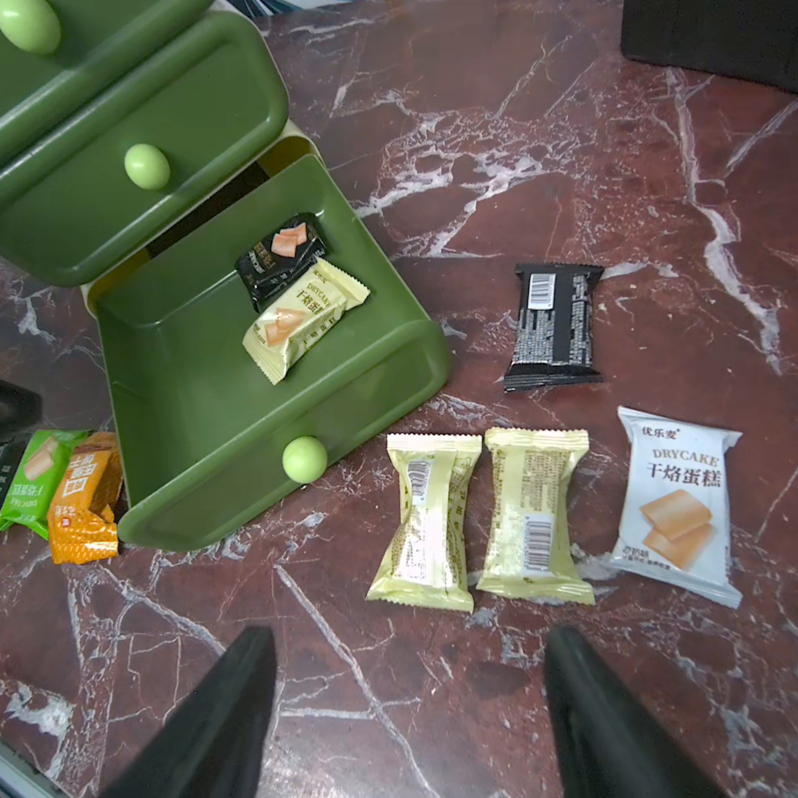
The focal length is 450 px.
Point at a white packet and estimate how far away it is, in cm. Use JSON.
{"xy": [672, 533], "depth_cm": 20.5}
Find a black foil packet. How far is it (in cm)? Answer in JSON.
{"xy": [552, 358], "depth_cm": 25.8}
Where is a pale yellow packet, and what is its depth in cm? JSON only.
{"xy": [531, 569], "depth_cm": 20.7}
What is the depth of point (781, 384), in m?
0.232
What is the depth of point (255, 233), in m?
0.359
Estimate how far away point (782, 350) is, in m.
0.239
